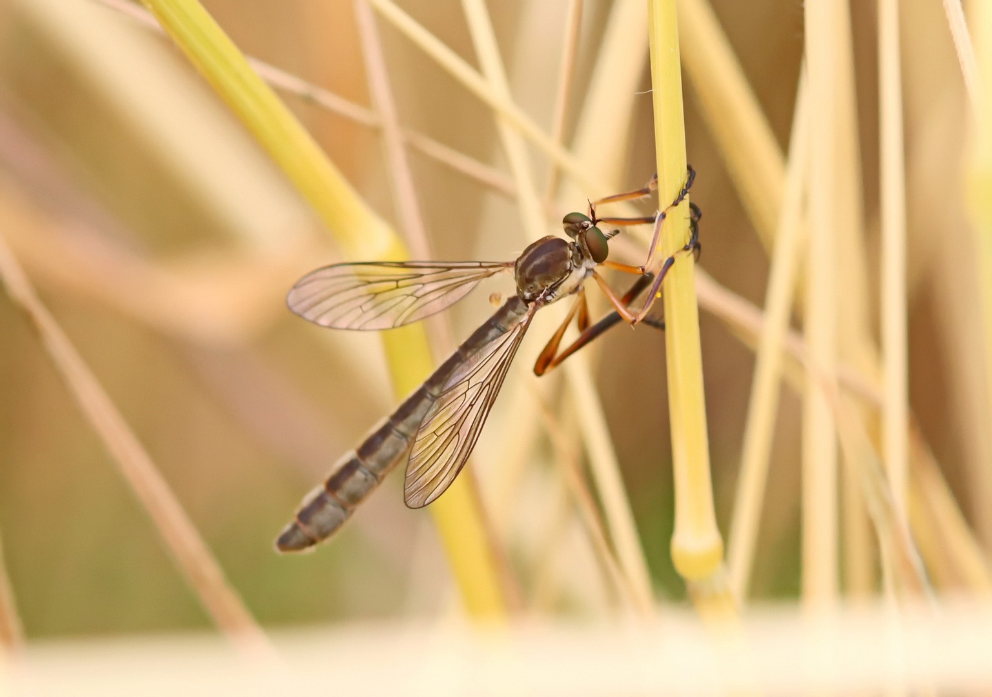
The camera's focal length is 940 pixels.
Along the camera's viewing axis, the robber fly at x=472, y=364 is 2.6cm out.
End to end, the robber fly at x=472, y=364 spans about 1.6cm.
